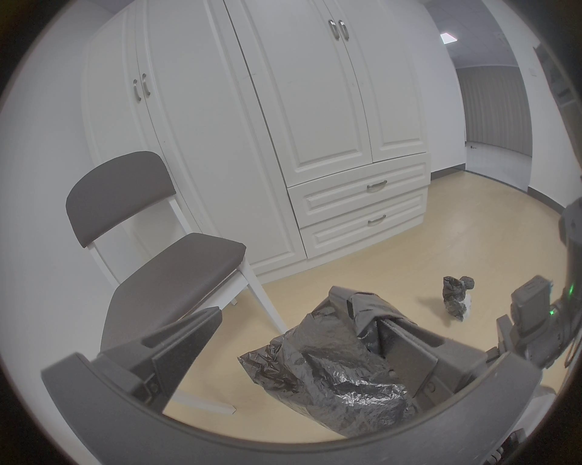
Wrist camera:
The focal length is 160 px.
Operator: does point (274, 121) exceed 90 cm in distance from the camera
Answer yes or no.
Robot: No
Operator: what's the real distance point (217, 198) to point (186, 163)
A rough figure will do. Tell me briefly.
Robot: Close to 18 cm.
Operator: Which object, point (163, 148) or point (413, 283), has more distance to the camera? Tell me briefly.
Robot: Point (413, 283), I'd say.
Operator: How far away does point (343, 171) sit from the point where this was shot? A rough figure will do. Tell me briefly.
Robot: Maybe 60 cm.
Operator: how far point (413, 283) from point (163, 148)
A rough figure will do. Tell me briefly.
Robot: Straight line: 113 cm.
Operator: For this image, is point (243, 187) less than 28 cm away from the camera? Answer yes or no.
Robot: No
